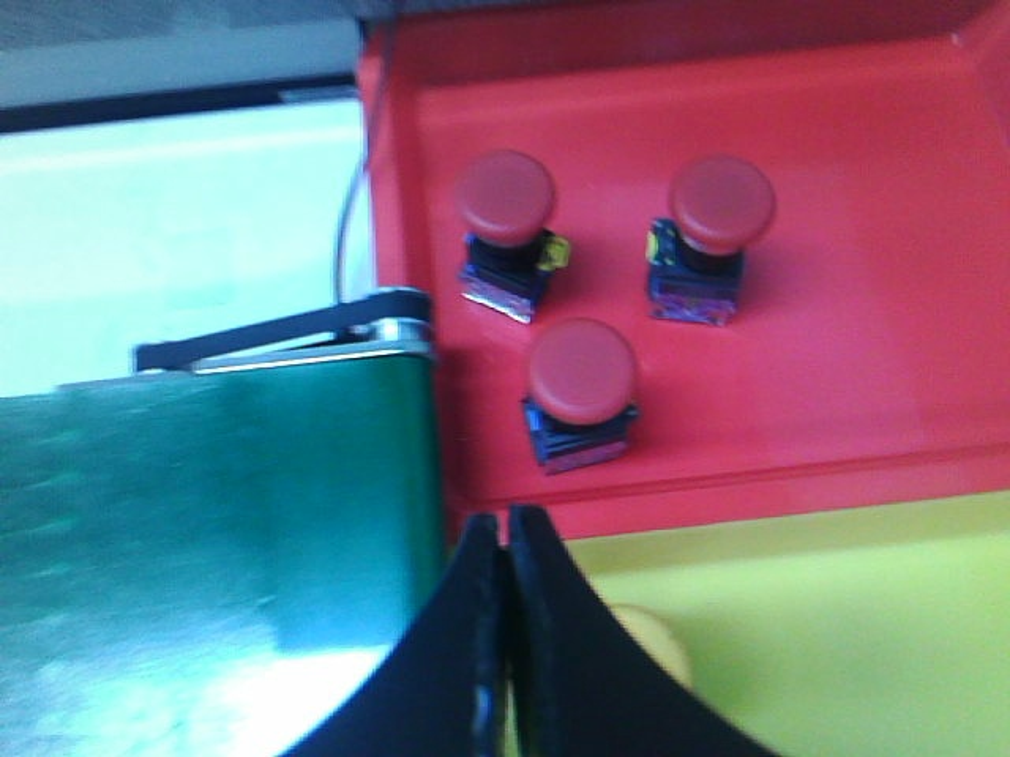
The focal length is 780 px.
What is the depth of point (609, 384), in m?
0.257
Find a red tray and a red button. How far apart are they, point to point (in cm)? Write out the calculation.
Red tray: pixel (854, 387), depth ≈ 33.8 cm
Red button: pixel (579, 358), depth ≈ 26.0 cm
Gap in the image plane ≈ 12.7 cm
Depth gap = 33.8 − 26.0 = 7.8 cm
Total distance = √(gap in the image plane² + depth gap²) = √(12.7² + 7.8²) = 14.9 cm
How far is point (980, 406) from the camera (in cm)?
33.3
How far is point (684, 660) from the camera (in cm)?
22.7
